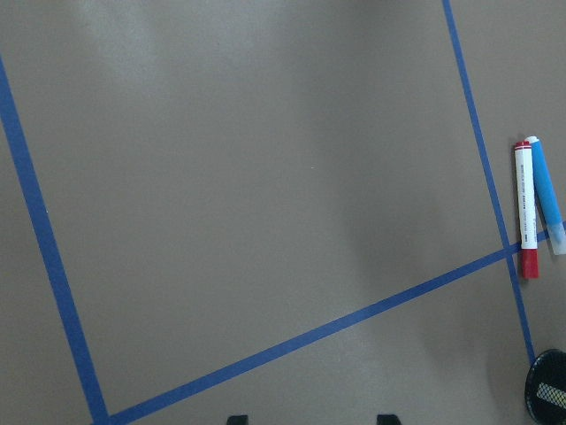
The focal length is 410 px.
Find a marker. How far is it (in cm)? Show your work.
Pixel: (523, 152)
Endpoints: (522, 142), (530, 277)
Span in pixels = sqrt((530 - 522)**2 + (277 - 142)**2) = 135 px
Real span ~ 14.1 cm
Depth = focal length * real span / span in pixels = 410 * 14.1 / 135 = 42.8 cm
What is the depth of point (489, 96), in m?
0.43
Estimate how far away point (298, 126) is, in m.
0.34
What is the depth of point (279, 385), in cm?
32.6
